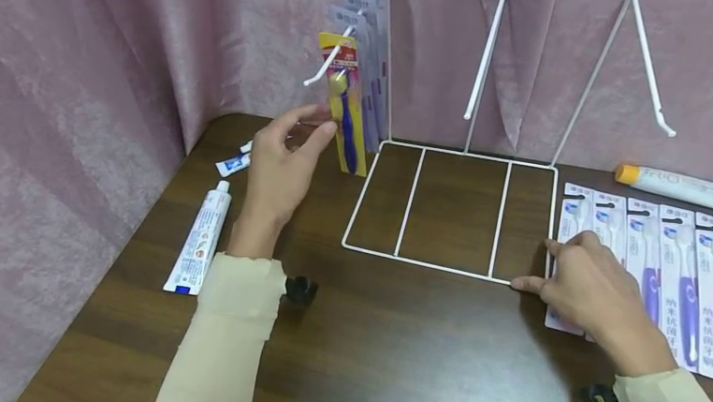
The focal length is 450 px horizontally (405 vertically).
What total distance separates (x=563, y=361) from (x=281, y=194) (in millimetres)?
363

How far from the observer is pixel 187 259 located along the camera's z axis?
58.2 cm

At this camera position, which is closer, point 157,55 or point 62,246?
point 62,246

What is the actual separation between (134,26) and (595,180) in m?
0.649

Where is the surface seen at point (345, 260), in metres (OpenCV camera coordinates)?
(-0.015, 0.086, 0.590)

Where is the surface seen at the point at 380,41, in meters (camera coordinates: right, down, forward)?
(0.024, -0.183, 0.462)

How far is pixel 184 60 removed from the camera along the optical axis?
0.558 metres

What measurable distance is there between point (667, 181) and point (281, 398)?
567 millimetres

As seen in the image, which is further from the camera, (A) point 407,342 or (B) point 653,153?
(B) point 653,153

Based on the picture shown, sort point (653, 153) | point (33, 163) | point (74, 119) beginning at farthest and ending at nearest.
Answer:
point (653, 153) → point (74, 119) → point (33, 163)

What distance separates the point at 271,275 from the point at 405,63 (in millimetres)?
341

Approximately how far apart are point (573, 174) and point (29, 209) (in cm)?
67.2

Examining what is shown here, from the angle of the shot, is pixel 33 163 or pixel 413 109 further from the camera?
pixel 413 109

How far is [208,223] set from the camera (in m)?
0.604

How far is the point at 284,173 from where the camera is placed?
1.425 ft

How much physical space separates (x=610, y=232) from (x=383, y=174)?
1.008ft

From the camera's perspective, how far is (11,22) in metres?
0.402

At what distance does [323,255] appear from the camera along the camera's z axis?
0.593 metres

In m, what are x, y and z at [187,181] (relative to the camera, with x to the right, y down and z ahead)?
(-0.260, -0.033, 0.685)

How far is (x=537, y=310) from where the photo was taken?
538 millimetres

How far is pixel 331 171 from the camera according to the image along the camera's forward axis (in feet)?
2.228

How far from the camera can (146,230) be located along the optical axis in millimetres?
639

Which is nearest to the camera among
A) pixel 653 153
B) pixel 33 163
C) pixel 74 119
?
pixel 33 163
